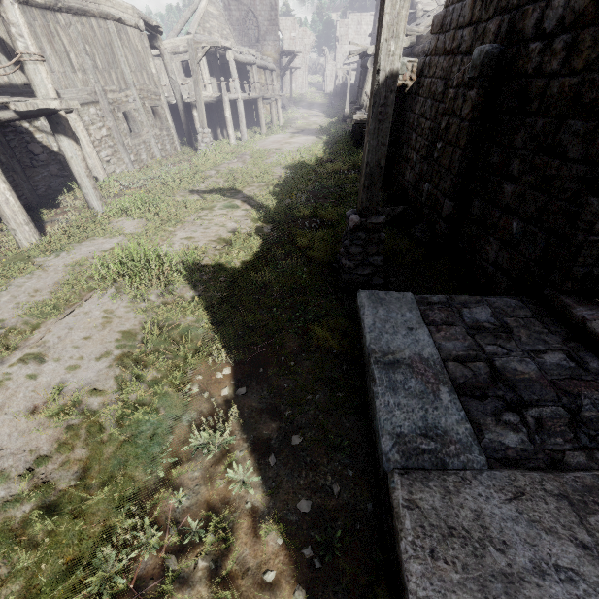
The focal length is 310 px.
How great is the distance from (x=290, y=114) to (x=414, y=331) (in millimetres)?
41654

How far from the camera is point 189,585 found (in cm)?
226

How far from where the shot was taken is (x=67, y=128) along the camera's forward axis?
25.0 feet

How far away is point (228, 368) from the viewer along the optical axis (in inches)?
153

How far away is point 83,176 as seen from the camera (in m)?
8.11

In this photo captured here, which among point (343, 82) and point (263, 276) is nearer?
point (263, 276)

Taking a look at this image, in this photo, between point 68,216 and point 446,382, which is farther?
point 68,216

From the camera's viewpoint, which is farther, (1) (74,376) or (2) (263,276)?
(2) (263,276)

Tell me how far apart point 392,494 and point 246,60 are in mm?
27147

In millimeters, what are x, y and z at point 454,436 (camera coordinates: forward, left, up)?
(2453, -1217, -1076)

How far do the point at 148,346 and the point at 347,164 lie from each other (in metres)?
12.1

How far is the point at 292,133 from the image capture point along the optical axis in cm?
2429

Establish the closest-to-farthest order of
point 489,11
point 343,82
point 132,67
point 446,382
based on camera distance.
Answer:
point 446,382
point 489,11
point 132,67
point 343,82

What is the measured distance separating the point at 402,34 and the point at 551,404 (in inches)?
169

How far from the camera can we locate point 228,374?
12.8ft

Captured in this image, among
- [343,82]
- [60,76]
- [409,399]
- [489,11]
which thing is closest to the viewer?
[409,399]

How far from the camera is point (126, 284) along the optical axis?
5.24 m

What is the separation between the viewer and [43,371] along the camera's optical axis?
11.9 feet

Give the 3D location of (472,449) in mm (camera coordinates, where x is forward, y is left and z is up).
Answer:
(2362, -1304, -1138)

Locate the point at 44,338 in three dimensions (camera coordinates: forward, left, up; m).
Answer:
(4.14, 3.45, -0.53)

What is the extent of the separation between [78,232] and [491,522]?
8.30 meters

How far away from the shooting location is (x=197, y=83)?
14.9 metres

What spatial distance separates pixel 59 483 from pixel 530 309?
5.39 metres
